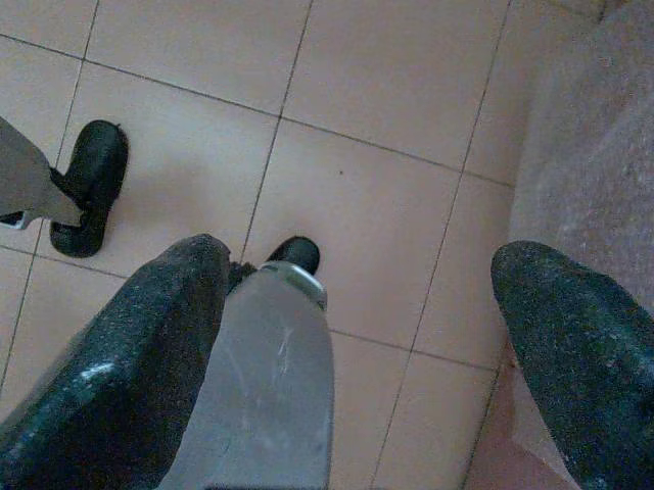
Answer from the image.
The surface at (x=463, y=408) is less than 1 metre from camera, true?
yes

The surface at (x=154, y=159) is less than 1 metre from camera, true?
yes

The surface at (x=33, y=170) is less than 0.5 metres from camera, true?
yes

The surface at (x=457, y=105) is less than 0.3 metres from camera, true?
no

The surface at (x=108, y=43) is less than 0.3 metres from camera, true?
no

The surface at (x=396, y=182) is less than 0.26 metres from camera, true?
no

